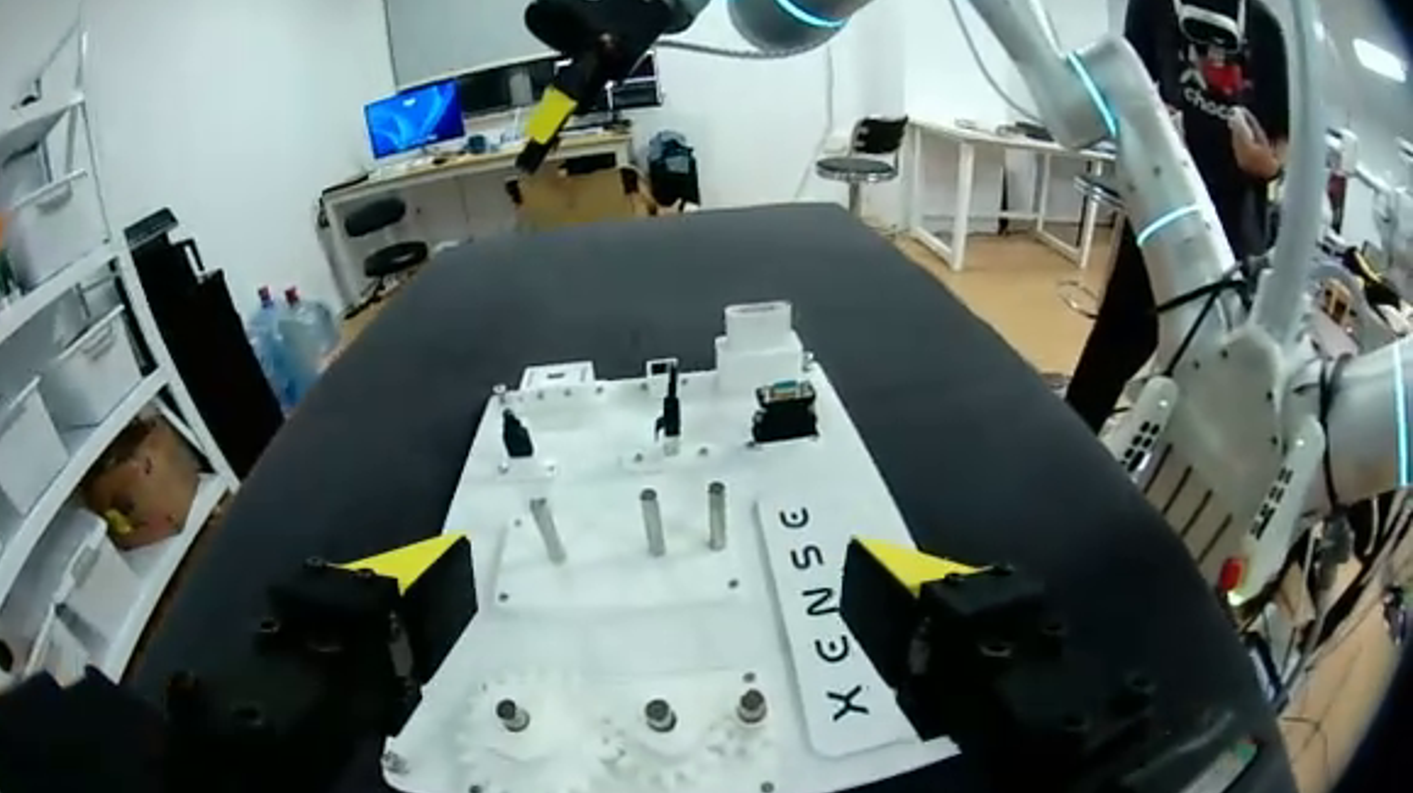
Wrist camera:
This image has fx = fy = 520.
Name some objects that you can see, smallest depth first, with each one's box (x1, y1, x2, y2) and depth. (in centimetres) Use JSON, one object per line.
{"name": "black connector", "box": [503, 410, 534, 459], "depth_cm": 29.5}
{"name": "water bottle", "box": [246, 285, 300, 410], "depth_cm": 159.8}
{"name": "water bottle", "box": [281, 288, 339, 395], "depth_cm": 165.0}
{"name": "black stool", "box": [344, 198, 430, 307], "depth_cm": 195.6}
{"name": "computer monitor", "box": [366, 81, 464, 159], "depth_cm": 261.6}

